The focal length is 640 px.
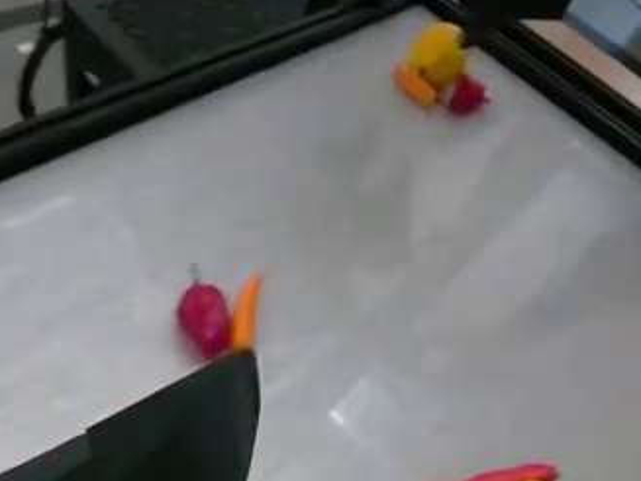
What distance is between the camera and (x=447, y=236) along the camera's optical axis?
462mm

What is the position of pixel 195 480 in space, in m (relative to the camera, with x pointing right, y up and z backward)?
(-0.016, -0.031, -0.083)

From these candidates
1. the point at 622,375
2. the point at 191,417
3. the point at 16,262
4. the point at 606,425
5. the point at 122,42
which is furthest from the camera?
the point at 122,42

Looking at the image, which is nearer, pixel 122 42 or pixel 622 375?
pixel 622 375

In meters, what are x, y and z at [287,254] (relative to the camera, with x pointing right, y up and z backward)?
(-0.020, -0.009, -0.409)

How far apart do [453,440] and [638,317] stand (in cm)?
20.9

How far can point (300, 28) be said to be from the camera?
1.838ft

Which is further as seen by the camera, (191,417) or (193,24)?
(193,24)

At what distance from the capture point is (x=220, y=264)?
390 millimetres

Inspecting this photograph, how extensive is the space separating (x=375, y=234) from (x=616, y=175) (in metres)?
0.287

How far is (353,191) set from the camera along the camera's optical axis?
464 mm

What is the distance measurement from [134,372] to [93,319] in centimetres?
3.7

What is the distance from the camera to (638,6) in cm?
335.3

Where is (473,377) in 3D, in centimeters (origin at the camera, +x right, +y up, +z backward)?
(9.6, -8.6, -38.4)

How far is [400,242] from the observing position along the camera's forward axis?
1.459ft

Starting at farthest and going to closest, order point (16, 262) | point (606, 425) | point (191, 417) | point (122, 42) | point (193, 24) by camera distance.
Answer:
point (193, 24), point (122, 42), point (606, 425), point (16, 262), point (191, 417)

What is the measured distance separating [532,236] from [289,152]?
19.9cm

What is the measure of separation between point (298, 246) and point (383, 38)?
288 millimetres

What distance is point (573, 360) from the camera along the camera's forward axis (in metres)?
0.416

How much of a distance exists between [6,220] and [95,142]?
0.081 meters

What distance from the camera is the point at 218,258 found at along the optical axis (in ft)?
1.290

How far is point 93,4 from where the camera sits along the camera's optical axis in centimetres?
95.4

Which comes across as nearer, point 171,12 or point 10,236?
point 10,236
